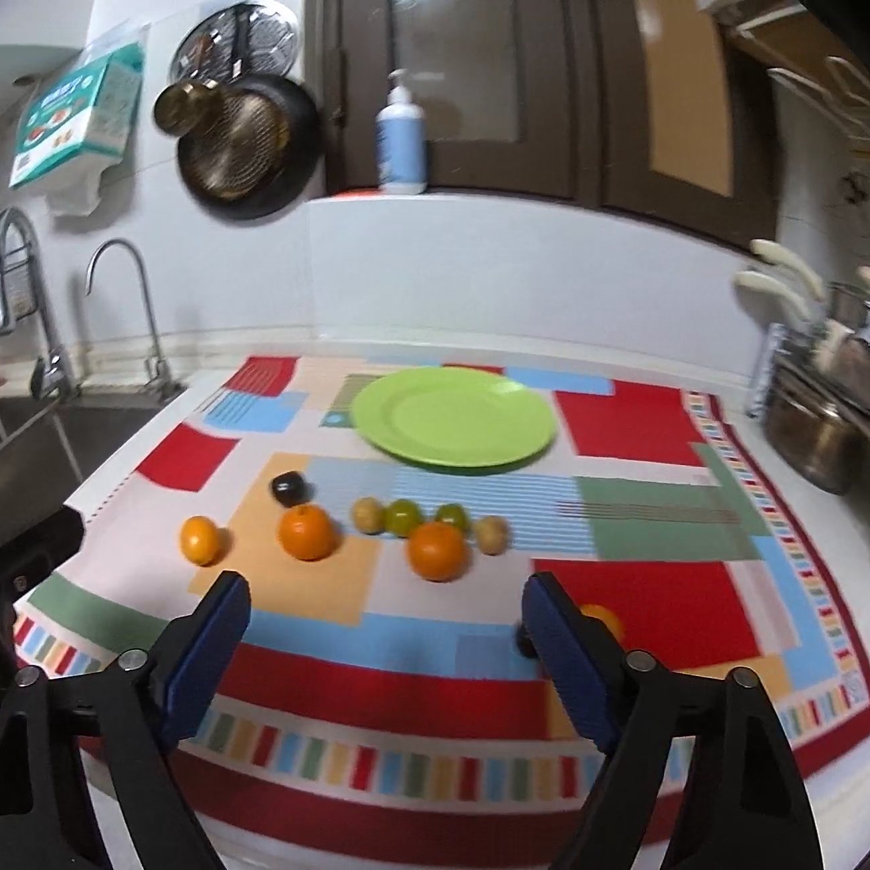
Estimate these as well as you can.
1. Suppose the gripper picks items starting from the bottom of the frame and working up. Which of the soap bottle seen at <400, 122> or the small orange seen at <307, 536> does it pick second?
the soap bottle
2. Rejecting the object shown higher in the frame, which of the soap bottle seen at <400, 122> or the small orange seen at <307, 536> would be chosen?
the small orange
